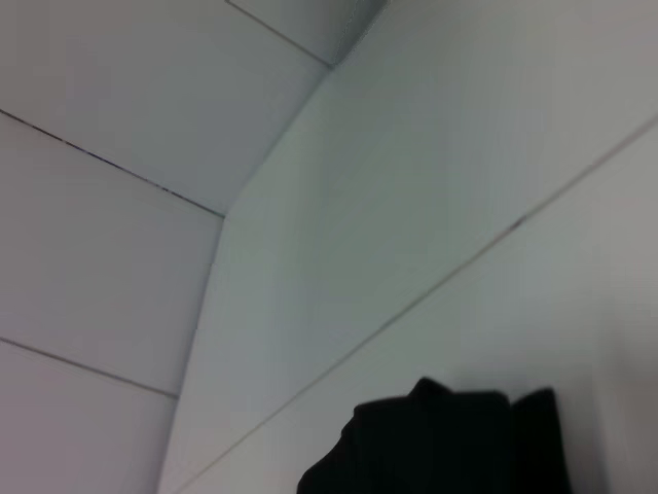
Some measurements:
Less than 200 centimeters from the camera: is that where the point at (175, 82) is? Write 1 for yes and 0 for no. 1
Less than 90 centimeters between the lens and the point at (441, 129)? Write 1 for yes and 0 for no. 1
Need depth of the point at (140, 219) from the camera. 115.6 centimeters
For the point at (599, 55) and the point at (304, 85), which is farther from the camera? the point at (304, 85)
